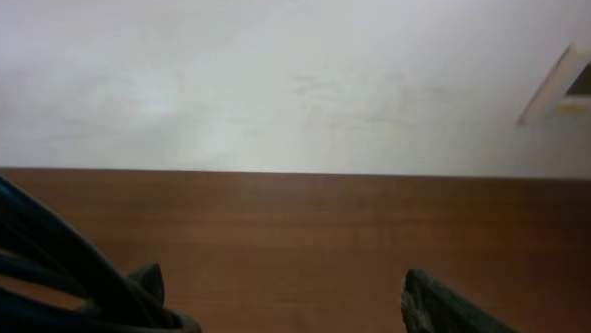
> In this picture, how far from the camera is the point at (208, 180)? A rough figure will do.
0.59 m
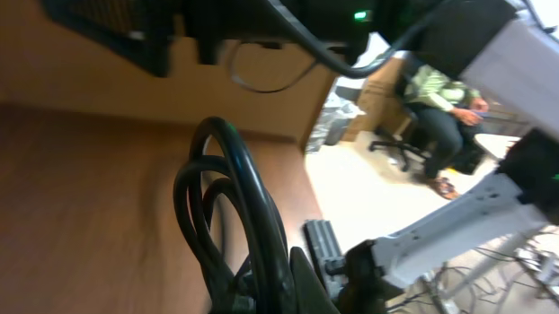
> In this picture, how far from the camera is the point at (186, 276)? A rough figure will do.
0.50 m
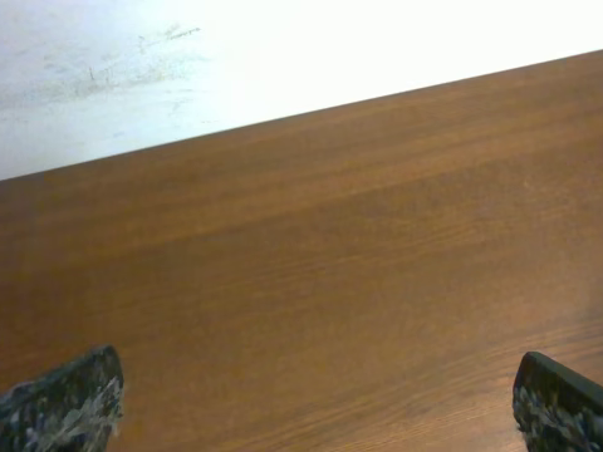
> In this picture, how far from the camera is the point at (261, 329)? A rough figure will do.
0.48 m
